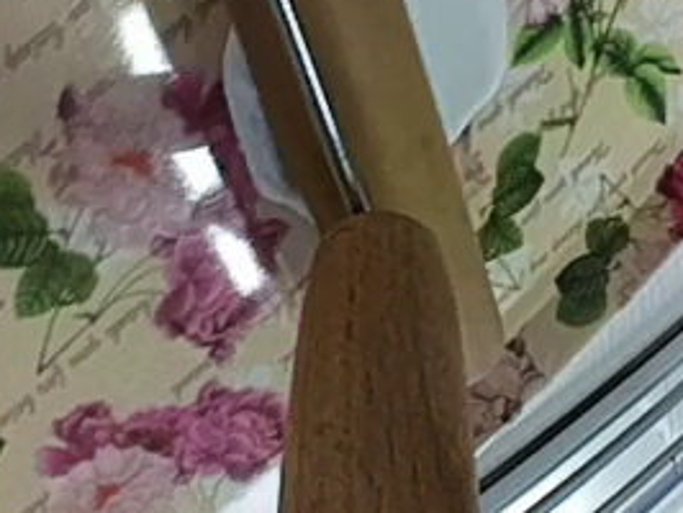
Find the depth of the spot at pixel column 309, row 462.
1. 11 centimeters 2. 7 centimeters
1.
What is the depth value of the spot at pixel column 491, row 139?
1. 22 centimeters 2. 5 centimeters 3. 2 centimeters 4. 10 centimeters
1.
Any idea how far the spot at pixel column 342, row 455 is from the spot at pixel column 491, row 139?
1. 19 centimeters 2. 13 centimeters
2.
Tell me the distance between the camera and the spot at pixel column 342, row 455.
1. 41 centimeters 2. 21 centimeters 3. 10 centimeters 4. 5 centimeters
3.
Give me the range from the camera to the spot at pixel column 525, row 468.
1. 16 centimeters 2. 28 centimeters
2.
